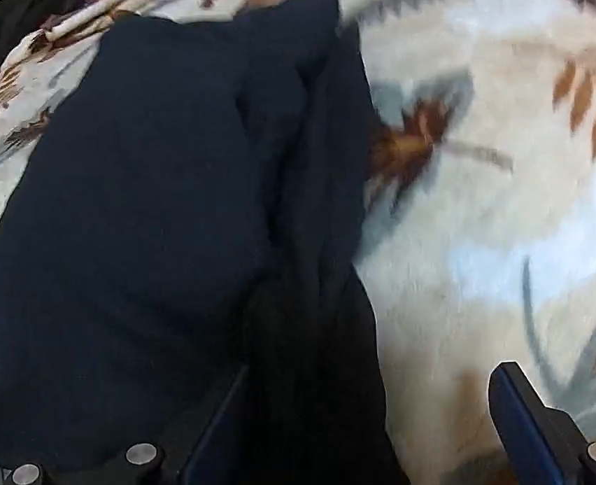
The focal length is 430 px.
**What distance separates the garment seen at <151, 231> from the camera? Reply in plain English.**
The garment seen at <151, 231> appears at a camera distance of 13.7 centimetres.

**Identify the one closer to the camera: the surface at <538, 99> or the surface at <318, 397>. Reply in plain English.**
Of the surface at <318, 397> and the surface at <538, 99>, the one nearer the lens is the surface at <318, 397>.

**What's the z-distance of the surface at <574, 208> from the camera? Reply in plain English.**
By my estimate, the surface at <574, 208> is 14.0 centimetres from the camera.

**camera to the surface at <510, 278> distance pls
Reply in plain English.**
The z-distance from the camera to the surface at <510, 278> is 13.4 centimetres.

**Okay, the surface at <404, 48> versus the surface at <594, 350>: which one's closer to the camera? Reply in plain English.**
Of the surface at <404, 48> and the surface at <594, 350>, the lower depth value goes to the surface at <594, 350>.

